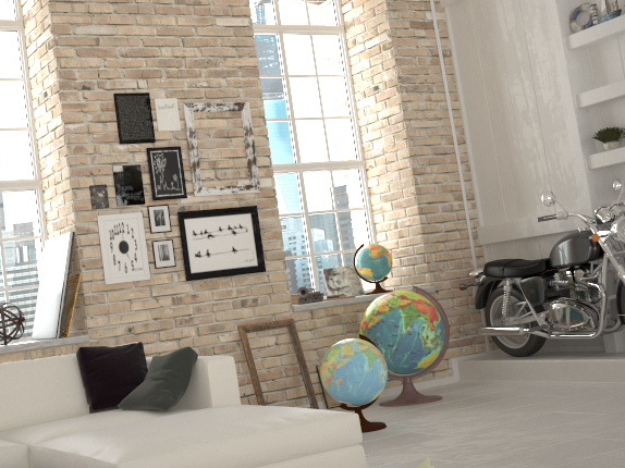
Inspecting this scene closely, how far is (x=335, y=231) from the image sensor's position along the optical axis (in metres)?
9.08

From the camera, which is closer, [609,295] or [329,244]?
[609,295]

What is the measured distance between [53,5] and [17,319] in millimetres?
2357

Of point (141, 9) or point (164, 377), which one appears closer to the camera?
point (164, 377)

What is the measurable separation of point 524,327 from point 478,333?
46cm

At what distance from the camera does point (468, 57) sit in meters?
9.06

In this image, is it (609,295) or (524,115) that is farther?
(524,115)

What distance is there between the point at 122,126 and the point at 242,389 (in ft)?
7.29

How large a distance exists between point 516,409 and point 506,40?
3482 mm

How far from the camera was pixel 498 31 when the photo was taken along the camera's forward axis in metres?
8.74

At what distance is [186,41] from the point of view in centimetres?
765

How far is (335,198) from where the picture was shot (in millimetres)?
9117

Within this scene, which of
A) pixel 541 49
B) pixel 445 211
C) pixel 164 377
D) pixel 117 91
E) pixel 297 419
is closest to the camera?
pixel 297 419

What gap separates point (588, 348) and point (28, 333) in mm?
4481

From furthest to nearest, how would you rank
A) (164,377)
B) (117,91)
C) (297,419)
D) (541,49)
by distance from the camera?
1. (541,49)
2. (117,91)
3. (164,377)
4. (297,419)

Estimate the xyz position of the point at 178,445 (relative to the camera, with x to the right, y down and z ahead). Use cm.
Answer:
(-53, 83, 381)

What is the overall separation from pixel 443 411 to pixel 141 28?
11.9 feet

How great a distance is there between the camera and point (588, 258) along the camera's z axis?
7.54 metres

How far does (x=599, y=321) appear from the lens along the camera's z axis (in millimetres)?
7520

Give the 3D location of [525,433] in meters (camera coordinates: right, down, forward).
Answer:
(1.19, 1.13, 5.73)

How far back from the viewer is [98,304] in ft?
22.9

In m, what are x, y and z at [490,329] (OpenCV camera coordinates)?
(1.46, 0.79, 8.35)

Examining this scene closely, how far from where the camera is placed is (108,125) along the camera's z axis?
23.6 ft
